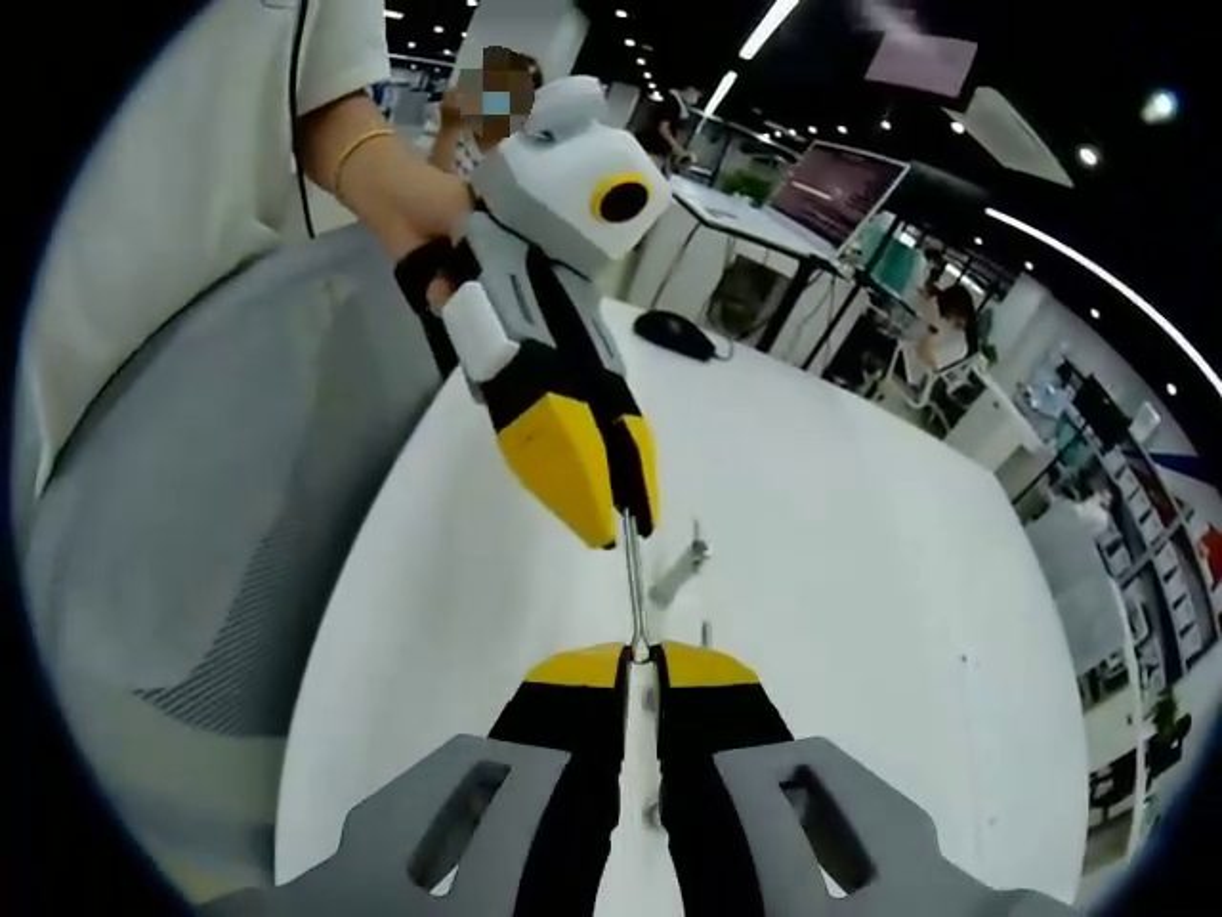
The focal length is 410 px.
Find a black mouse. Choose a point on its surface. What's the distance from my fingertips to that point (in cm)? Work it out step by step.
Where the fingertips would meet: pixel (643, 651), depth ≈ 12.5 cm
Black mouse: pixel (659, 325), depth ≈ 49.0 cm
Ahead = object depth − fingertip depth = 49.0 − 12.5 = 36.5 cm
Right of the fingertips ≈ 3.1 cm
Down from the fingertips ≈ -23.9 cm
Straight-line distance = √(ahead² + right² + down²) = √(36.5² + 3.1² + (-23.9)²) = 43.7 cm
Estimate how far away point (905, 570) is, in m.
0.369
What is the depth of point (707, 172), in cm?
358.5
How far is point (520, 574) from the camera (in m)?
0.242
